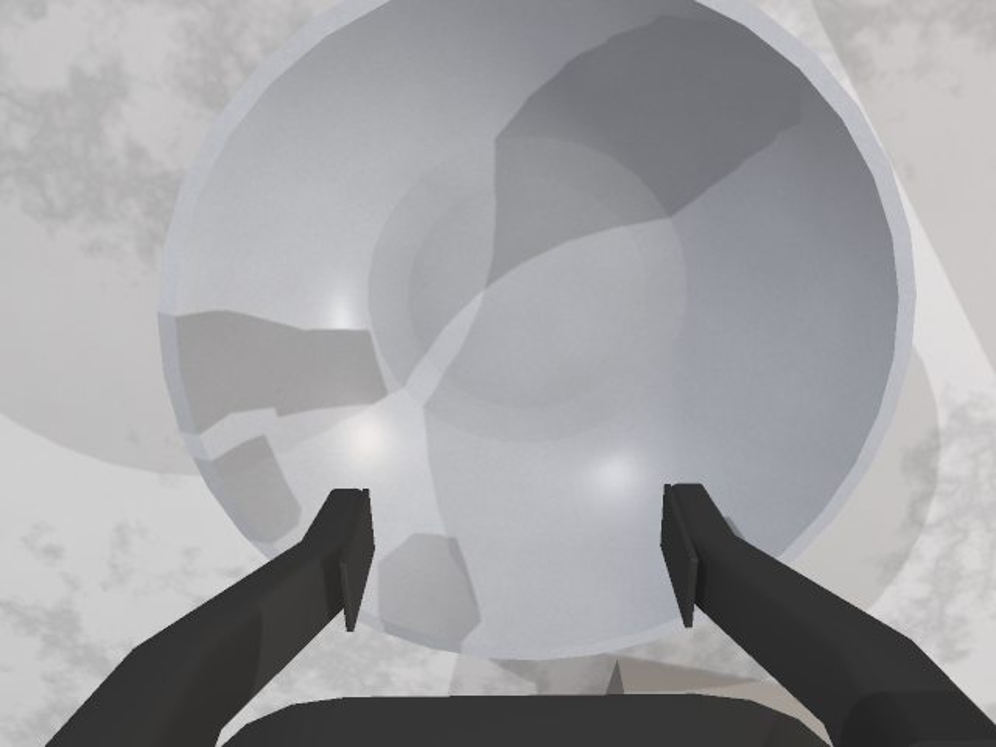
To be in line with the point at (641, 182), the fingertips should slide 1 inch right.
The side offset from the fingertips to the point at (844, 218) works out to 2 inches right.
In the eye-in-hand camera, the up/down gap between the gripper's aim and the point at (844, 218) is 2 inches up.
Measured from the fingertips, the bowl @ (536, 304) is 2 inches away.
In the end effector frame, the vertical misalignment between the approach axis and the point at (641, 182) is 2 inches up.
